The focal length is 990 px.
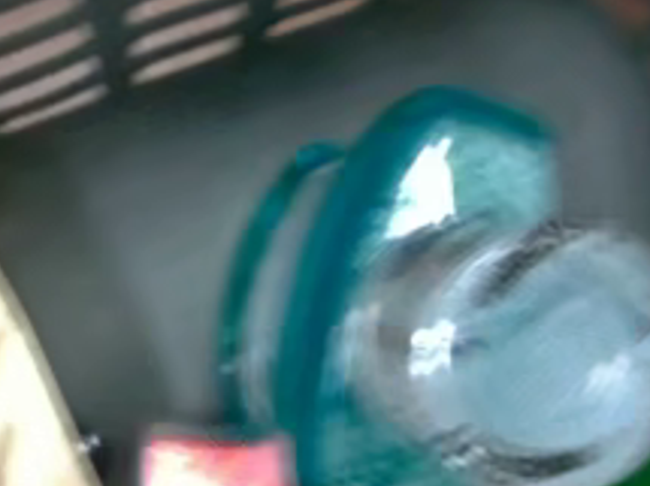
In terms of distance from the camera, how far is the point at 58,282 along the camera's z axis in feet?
0.87

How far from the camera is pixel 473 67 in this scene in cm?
28.9

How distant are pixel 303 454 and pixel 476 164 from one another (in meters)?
0.05

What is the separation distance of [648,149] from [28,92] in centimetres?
17.9

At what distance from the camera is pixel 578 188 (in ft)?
0.97

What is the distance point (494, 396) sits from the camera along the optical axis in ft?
0.35

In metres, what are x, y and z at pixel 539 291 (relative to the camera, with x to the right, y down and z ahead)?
(0.023, 0.005, 0.106)

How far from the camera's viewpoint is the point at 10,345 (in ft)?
0.72

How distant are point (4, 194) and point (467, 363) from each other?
0.19m

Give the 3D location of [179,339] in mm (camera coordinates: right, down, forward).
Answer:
(-41, 27, 272)

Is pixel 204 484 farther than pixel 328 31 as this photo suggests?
No

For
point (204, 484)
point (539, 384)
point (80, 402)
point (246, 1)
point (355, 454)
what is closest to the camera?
point (539, 384)

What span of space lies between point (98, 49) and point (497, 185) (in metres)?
0.10

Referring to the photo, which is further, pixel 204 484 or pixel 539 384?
pixel 204 484

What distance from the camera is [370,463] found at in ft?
0.48

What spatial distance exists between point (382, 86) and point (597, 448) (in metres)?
0.19

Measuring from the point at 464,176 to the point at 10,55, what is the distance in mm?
97

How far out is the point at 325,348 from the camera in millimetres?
146

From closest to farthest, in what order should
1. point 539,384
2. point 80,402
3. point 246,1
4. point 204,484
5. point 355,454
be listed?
1. point 539,384
2. point 355,454
3. point 246,1
4. point 204,484
5. point 80,402

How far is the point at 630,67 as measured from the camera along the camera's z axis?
289 millimetres

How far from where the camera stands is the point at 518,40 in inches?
11.41

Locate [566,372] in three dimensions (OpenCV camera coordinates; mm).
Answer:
(26, 14, 107)
